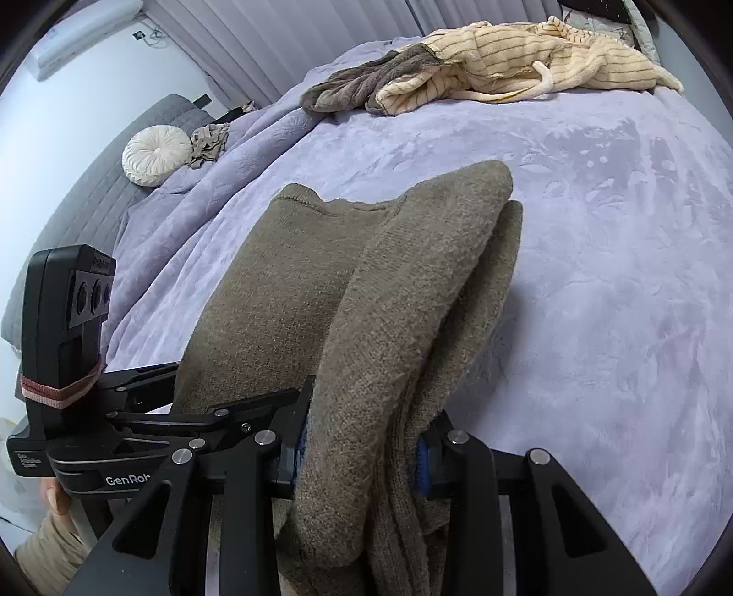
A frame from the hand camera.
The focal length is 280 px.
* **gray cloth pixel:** (x=367, y=83)
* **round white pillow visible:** Yes.
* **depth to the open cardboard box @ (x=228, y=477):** Open cardboard box not found.
